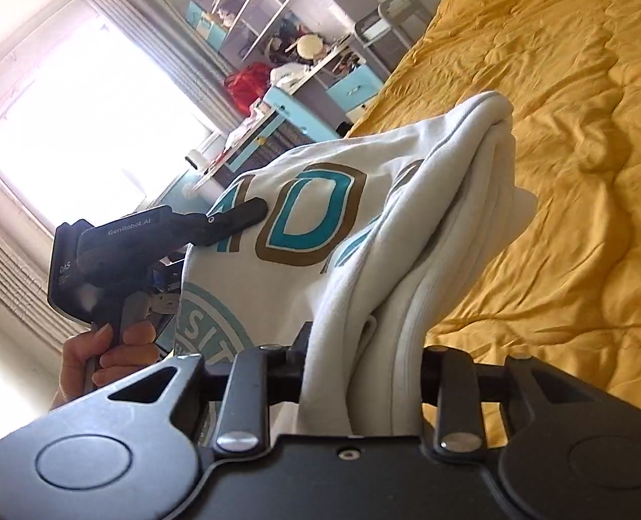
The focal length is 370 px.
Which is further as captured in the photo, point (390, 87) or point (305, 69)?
point (305, 69)

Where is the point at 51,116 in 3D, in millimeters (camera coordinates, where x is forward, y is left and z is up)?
(1999, 1877, 947)

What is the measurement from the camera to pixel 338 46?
1.624 m

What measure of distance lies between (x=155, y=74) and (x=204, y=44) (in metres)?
0.423

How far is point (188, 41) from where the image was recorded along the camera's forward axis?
7.614 feet

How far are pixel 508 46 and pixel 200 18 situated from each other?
2.330 m

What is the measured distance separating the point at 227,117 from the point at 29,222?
1.569 metres

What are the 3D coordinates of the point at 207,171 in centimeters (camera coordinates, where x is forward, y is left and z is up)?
(214.1, 66.9, 51.4)

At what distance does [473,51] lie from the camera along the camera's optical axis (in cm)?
84.7

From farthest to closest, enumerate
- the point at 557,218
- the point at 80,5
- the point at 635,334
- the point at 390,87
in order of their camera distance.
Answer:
the point at 80,5 > the point at 390,87 > the point at 557,218 > the point at 635,334

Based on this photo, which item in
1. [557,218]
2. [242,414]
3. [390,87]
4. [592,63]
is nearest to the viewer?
[242,414]

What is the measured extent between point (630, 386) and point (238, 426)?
22.2 cm

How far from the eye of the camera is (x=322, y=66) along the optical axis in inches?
69.24

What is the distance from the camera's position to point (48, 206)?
204.7 cm

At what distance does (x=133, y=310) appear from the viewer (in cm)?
23.7

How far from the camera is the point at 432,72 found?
946 millimetres

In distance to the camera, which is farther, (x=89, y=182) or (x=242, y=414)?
(x=89, y=182)

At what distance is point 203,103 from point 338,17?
1163mm

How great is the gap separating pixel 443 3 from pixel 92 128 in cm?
227.4

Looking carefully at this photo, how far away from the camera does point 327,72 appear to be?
6.307ft

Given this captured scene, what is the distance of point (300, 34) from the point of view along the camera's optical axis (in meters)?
2.230

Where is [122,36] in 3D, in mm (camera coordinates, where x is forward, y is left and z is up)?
(2166, 1501, 1611)

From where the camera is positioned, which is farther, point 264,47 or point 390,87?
point 264,47
